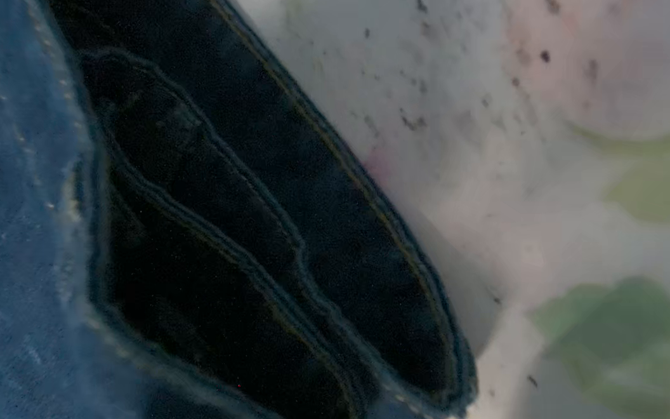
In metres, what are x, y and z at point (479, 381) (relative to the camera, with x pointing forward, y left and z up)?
(0.112, -0.037, -0.042)

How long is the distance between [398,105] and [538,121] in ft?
0.11

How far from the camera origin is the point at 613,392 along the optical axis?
0.321 feet

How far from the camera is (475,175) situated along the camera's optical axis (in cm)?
10.8

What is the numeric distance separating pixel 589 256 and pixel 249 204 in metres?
0.09

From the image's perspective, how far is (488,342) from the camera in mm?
110

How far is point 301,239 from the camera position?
0.13 metres

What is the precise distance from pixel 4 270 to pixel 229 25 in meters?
0.14

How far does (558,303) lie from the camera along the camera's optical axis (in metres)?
0.10

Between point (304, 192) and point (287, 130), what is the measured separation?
0.70 inches

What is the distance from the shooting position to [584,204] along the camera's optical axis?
0.10 m

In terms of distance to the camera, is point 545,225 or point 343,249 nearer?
point 545,225

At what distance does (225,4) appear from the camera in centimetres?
13.3

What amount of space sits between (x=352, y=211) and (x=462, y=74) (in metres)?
0.04

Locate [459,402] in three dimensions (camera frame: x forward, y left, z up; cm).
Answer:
(10.2, -3.0, -4.3)

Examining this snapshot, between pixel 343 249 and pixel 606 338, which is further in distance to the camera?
pixel 343 249

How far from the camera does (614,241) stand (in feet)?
0.31

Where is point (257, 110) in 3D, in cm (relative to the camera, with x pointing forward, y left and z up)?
(13.0, 2.4, 2.7)

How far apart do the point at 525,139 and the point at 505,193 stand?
1.2 centimetres

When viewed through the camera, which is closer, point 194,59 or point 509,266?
point 509,266

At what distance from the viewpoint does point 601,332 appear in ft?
0.32
